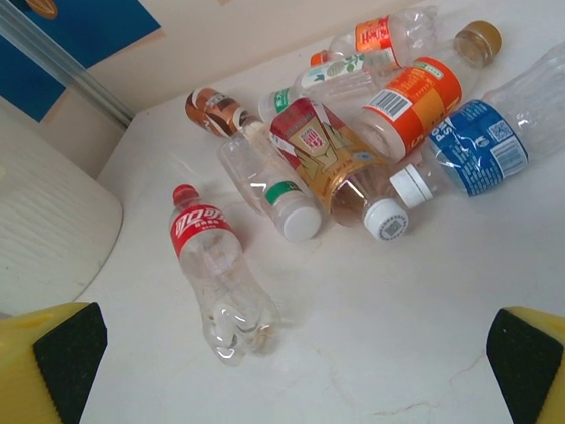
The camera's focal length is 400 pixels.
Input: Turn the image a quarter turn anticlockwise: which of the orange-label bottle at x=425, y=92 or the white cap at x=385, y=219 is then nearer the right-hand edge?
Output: The white cap
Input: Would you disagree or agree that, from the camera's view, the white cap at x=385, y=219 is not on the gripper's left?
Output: Agree
